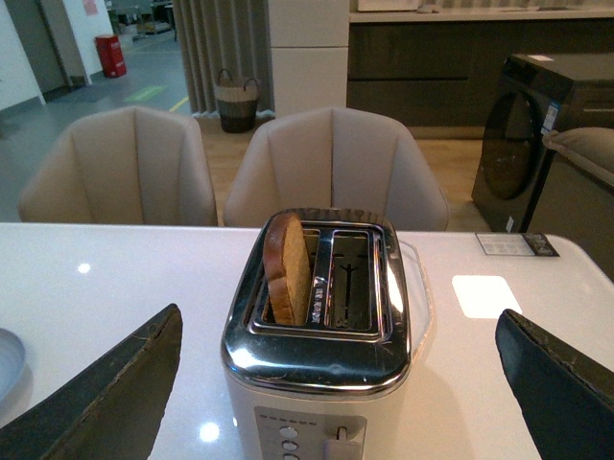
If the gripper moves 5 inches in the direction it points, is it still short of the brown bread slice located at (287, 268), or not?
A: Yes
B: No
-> A
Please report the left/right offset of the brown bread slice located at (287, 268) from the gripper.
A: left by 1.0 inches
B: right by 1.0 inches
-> A
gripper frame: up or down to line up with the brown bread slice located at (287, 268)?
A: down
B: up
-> A
